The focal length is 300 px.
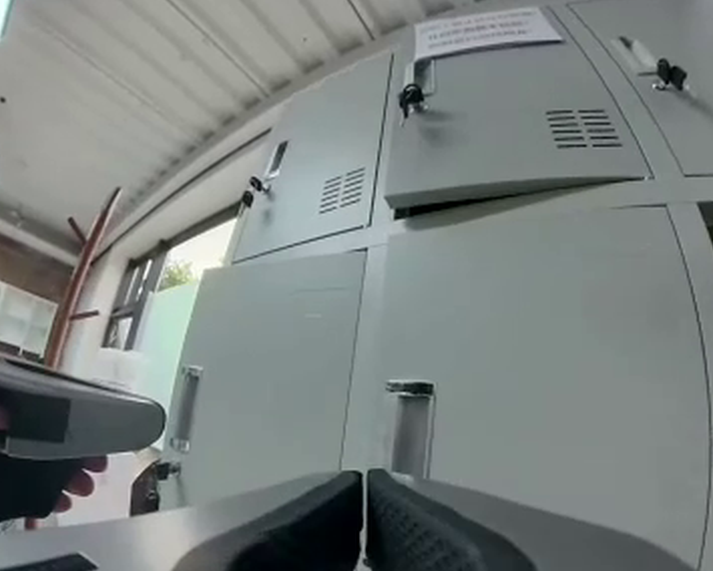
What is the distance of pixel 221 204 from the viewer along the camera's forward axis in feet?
7.867

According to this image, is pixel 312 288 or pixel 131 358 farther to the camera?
pixel 131 358

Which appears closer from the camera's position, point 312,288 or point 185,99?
point 312,288

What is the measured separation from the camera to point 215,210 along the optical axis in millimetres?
2484

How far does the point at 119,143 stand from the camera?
214.4 cm

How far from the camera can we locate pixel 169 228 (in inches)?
110.91

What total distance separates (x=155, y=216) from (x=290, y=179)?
9.293ft

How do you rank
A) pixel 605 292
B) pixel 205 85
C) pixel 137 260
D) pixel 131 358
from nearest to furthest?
pixel 605 292, pixel 131 358, pixel 205 85, pixel 137 260

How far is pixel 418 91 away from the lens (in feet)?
1.067

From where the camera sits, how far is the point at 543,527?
0.051 m

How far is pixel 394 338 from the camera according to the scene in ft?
0.874

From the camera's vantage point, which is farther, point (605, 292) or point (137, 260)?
point (137, 260)

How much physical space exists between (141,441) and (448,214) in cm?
30.5

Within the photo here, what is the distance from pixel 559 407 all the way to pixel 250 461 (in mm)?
295

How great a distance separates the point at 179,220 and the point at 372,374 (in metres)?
3.012

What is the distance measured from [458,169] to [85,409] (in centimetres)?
33.2

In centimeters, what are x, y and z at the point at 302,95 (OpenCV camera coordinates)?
(-12.3, -43.2, 64.1)

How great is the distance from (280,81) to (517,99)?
187.2cm

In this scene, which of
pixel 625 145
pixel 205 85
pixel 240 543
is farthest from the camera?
pixel 205 85

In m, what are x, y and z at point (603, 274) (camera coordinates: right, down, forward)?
(0.191, -0.013, 0.198)

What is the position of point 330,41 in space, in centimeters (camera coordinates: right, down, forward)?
(-14.6, -134.0, 146.2)

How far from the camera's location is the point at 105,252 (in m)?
3.509

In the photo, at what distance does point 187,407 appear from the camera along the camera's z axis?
0.342 metres
